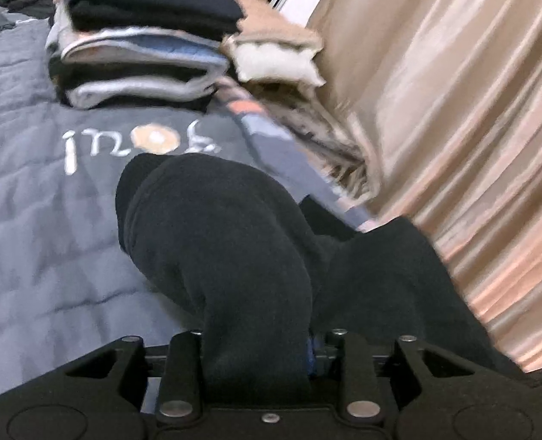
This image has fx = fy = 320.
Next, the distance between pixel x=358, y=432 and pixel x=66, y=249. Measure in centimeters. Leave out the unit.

21.2

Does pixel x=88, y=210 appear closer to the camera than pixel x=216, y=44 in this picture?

Yep

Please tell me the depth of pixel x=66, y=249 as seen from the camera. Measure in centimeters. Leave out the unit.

18.8

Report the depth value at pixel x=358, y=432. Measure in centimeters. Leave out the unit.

5.1

